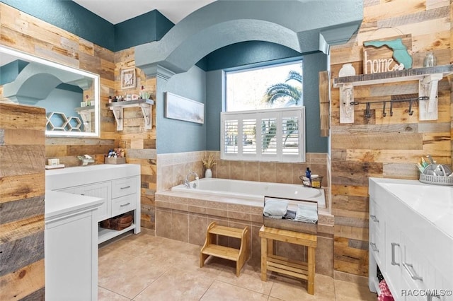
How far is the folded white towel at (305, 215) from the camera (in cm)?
188.8
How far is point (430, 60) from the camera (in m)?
1.583
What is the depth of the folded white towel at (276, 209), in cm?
196.6
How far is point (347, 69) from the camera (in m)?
1.812
